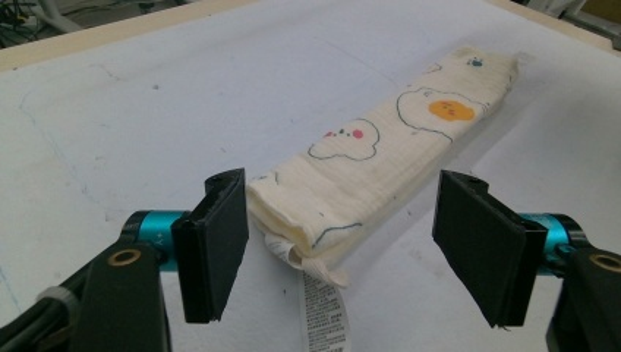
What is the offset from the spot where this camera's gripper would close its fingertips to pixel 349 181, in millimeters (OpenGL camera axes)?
(15, 3, -93)

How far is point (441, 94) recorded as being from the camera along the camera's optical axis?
0.287 m

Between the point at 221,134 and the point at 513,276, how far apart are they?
227 millimetres

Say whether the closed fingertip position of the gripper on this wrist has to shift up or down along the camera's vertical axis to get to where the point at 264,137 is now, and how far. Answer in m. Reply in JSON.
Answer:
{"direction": "up", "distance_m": 0.038}

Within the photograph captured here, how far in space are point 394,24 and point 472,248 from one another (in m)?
0.429

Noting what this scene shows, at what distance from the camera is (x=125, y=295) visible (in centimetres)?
5.5

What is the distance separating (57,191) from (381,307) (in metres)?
0.216

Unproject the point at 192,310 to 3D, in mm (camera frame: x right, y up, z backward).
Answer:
(-27, -31, -72)

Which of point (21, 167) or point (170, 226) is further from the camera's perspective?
point (21, 167)

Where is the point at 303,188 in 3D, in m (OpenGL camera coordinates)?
(-0.003, -0.008, -0.199)

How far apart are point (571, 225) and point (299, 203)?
0.129 m

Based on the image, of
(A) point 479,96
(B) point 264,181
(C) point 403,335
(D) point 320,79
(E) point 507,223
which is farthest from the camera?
(D) point 320,79

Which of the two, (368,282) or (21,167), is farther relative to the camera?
(21,167)

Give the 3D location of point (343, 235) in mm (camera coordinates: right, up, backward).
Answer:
(19, -34, -179)

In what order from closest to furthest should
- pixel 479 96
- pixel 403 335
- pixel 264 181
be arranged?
pixel 403 335 → pixel 264 181 → pixel 479 96

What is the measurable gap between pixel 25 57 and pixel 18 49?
20 millimetres

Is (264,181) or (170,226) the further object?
(264,181)

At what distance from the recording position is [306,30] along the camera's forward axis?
39.9 cm

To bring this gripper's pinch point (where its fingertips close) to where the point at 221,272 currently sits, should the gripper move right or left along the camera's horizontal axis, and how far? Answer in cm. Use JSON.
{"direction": "left", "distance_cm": 3.2}

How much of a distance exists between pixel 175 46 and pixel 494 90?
0.322 m

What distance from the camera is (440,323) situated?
0.177m

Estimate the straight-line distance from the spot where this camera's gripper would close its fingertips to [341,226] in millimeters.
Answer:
72

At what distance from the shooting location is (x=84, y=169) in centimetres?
21.9

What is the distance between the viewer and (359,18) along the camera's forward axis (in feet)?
1.440

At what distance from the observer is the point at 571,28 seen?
514 mm

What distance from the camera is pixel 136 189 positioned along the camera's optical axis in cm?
21.2

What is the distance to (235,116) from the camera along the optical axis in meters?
0.273
